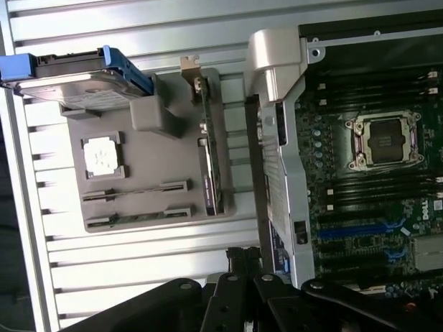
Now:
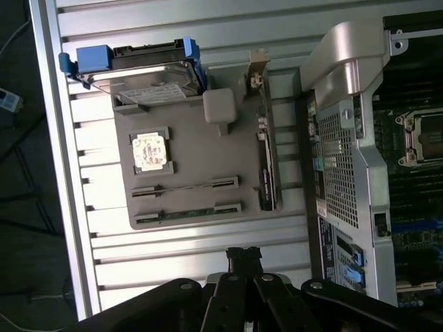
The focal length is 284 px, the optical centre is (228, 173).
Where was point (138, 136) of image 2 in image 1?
[90, 140]
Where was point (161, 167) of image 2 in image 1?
[112, 172]
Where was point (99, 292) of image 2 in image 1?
[55, 295]
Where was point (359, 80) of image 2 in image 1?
[277, 88]
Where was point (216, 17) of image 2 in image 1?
[168, 22]
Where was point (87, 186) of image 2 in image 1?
[42, 190]
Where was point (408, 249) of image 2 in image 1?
[359, 253]
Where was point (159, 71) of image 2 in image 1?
[86, 79]
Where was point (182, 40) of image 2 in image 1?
[102, 49]
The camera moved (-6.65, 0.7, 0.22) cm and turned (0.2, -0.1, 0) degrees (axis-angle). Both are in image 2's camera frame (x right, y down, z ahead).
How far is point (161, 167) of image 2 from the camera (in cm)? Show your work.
Same point in image 1: (112, 172)
Lens distortion: small
With the camera's turn undone = (112, 172) rotated by (-0.2, 0.1, 0) degrees = (113, 173)
Parallax in x = 113 − 161 = -48 px
Pixels from centre = 113 − 228 = -115 px
Depth = (focal length × move right − pixels from centre × move ahead) ÷ parallax = (284 × (-6.65) − (-115) × 0.22) ÷ (-48) = (-1888.6 − (-25.3)) ÷ (-48) = -1863.3 ÷ (-48) = 38.8 cm
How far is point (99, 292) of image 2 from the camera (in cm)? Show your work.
Same point in image 1: (55, 295)
Lens distortion: small
With the camera's turn undone = (55, 295) rotated by (-0.2, 0.1, 0) degrees = (55, 296)
Parallax in x = 55 − 99 = -44 px
Pixels from centre = 55 − 228 = -173 px
Depth = (focal length × move right − pixels from centre × move ahead) ÷ parallax = (284 × (-6.65) − (-173) × 0.22) ÷ (-44) = (-1888.6 − (-38.06)) ÷ (-44) = -1850.54 ÷ (-44) = 42.1 cm
